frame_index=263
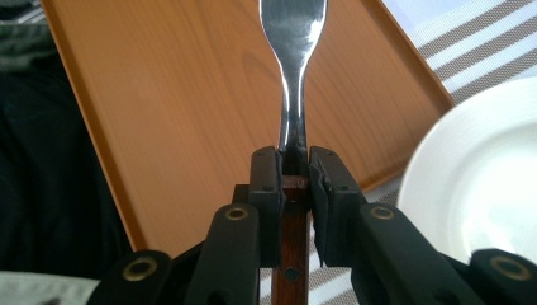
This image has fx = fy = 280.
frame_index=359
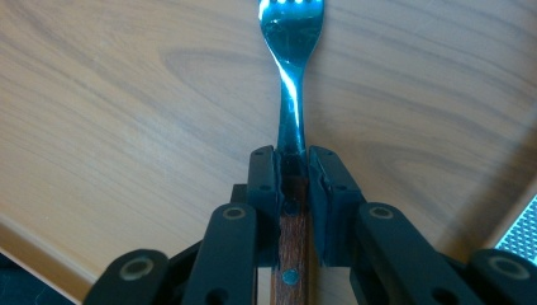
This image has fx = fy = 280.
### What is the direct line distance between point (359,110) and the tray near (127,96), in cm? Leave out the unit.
11.2

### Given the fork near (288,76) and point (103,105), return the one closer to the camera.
fork near (288,76)

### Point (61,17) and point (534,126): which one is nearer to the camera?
point (534,126)

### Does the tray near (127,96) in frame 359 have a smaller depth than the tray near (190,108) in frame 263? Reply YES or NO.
YES

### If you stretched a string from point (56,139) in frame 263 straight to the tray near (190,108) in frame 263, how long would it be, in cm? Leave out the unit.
14.1

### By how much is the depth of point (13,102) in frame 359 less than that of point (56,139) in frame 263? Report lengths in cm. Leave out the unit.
10.3

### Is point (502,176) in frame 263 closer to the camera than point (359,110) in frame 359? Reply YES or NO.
NO

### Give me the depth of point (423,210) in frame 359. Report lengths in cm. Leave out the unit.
11.1

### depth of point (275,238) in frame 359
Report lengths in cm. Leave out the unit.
7.6

